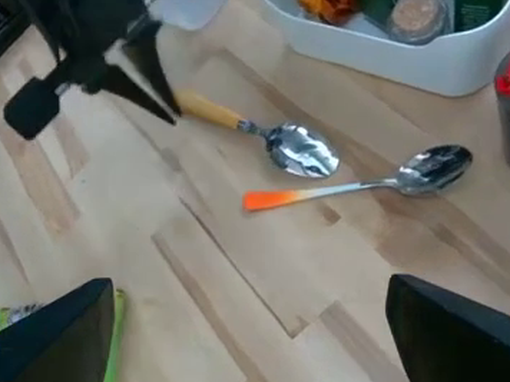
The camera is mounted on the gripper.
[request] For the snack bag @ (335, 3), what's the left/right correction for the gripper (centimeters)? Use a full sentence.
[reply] To be in line with the snack bag @ (335, 3), the fingertips should slide 8.4 centimeters to the right.
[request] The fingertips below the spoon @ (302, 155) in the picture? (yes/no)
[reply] Yes.
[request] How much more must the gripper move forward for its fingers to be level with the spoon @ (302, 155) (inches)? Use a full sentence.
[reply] Looking down the gripper's axis, the fingertips are behind the spoon @ (302, 155) by 11.1 inches.
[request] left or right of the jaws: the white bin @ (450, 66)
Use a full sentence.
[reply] Relative to my fingers, the white bin @ (450, 66) is on my right.
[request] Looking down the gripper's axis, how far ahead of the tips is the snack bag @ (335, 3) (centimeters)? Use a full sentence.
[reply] Along the tool axis, the snack bag @ (335, 3) sits beyond the tool tip by 31.5 centimeters.
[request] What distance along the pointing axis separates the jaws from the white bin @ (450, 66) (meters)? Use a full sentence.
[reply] The axial distance from the jaws to the white bin @ (450, 66) is 0.230 meters.
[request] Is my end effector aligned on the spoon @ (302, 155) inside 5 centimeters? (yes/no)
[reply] no
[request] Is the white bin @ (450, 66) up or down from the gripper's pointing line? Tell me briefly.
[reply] Go up.
